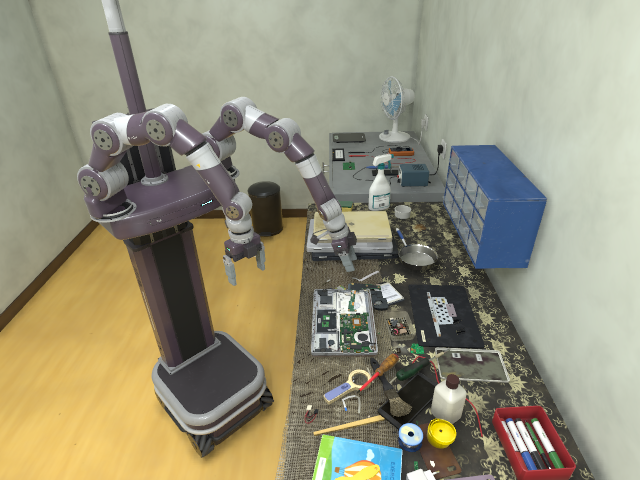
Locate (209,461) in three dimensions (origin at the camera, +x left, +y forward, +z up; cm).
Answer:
(46.8, 179.4, -93.7)

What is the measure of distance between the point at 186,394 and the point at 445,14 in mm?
2231

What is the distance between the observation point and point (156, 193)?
137.0 centimetres

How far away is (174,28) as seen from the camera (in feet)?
9.324

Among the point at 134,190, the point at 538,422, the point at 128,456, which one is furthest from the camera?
the point at 128,456

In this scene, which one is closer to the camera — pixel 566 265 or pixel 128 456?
pixel 566 265

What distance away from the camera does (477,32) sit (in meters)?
1.730

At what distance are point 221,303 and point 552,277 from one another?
197.8cm

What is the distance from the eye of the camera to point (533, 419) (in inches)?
41.65

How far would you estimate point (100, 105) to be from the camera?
312.3cm

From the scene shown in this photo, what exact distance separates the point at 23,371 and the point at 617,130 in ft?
8.956

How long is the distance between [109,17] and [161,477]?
169.1 cm

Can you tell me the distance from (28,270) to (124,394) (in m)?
1.261

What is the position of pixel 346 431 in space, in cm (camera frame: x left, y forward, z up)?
(-6.7, 106.4, -48.1)

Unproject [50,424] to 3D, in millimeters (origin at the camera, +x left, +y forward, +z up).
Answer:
(1248, 1963, -854)

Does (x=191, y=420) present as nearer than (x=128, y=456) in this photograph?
Yes

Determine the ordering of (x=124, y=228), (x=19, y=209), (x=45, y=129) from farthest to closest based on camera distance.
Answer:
1. (x=45, y=129)
2. (x=19, y=209)
3. (x=124, y=228)

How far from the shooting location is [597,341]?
96.8 cm

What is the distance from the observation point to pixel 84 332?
2472 millimetres

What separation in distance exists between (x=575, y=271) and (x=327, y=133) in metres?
2.397

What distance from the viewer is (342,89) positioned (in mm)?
3032

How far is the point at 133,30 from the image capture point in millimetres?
2853
